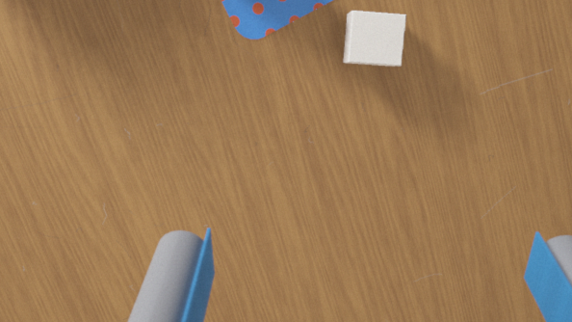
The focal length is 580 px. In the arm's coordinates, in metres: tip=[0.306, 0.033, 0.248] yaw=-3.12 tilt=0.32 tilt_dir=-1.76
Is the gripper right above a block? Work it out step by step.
Block: at (374, 39)
Spot straight below the gripper: (307, 143)
Error right in the image: about 0.029 m
Error up in the image: about 0.051 m
Image right, in the arm's axes = (cos(yaw), sin(yaw)) = (cos(-3.12), sin(-3.12)) = (-1.000, -0.022)
Image up, in the arm's axes = (-sin(yaw), cos(yaw)) = (0.022, -1.000)
Move = error right * image right + error up * image up = 0.029 * (-1.000, -0.022) + 0.051 * (0.022, -1.000) = (-0.028, -0.052) m
Goal = tip + move = (0.306, 0.033) + (-0.028, -0.052) = (0.278, -0.019) m
Distance to move = sqrt((-0.028)^2 + (-0.052)^2) = 0.059 m
Lined up (within 0.02 m)? 0.059 >= 0.02, so no
